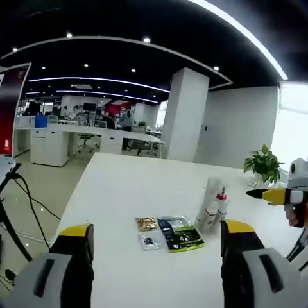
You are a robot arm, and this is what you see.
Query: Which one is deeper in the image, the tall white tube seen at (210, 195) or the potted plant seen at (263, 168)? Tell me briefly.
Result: Probably the potted plant.
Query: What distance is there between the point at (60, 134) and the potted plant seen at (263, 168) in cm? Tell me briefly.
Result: Looks like 286cm.
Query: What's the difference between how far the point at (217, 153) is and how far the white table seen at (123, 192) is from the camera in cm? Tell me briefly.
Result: 264cm.
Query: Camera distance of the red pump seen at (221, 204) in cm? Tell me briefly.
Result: 37cm.
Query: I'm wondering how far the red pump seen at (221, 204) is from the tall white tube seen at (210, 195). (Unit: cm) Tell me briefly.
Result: Best guess: 5cm.
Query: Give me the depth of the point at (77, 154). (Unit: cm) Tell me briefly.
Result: About 308cm.
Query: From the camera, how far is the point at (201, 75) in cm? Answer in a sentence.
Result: That's 265cm.
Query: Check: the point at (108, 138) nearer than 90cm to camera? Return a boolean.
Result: false
